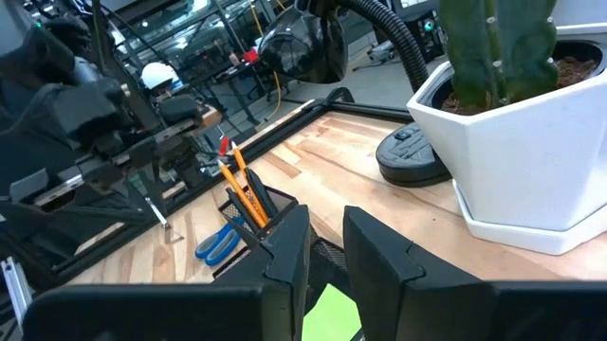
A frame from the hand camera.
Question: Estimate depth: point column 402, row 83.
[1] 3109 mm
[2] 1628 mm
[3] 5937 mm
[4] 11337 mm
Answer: [1]

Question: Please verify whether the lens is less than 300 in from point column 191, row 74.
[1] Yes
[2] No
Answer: [1]

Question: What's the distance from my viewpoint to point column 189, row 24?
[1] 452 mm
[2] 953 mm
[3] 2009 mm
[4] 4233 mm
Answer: [4]

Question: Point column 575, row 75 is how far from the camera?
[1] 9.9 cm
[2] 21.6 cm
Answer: [2]

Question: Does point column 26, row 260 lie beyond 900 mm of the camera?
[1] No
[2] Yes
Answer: [1]

